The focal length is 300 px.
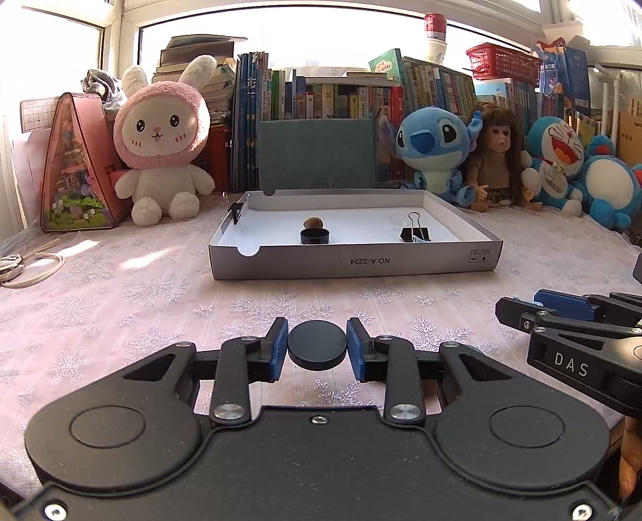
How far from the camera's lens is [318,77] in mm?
540

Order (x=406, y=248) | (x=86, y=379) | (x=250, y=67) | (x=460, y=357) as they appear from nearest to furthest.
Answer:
(x=460, y=357) < (x=86, y=379) < (x=406, y=248) < (x=250, y=67)

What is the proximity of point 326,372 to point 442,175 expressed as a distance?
460mm

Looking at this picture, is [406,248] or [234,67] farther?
[234,67]

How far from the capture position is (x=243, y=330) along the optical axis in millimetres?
210

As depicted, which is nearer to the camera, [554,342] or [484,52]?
[554,342]

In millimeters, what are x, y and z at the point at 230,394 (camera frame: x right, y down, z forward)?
(-22, 35, 66)

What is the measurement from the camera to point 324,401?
156 mm

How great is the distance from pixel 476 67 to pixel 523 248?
1.969 ft

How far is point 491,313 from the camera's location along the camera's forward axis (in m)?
0.226

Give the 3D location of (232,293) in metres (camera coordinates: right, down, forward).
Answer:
(-0.076, 0.036, 0.252)

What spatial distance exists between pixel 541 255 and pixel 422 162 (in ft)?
0.905

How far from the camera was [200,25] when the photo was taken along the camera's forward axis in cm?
63.0

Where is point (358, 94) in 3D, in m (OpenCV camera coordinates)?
(0.084, -0.339, 0.577)

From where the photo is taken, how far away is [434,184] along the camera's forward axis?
52.5 cm

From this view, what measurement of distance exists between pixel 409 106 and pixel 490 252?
46.8 centimetres

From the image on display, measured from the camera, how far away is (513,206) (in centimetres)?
54.3

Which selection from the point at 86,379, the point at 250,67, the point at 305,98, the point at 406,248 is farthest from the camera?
the point at 305,98

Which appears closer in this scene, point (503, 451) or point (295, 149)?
point (503, 451)

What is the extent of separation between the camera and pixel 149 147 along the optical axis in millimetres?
386

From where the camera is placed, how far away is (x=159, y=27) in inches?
23.49

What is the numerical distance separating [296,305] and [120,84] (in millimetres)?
759

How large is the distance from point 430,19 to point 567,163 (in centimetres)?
51.0
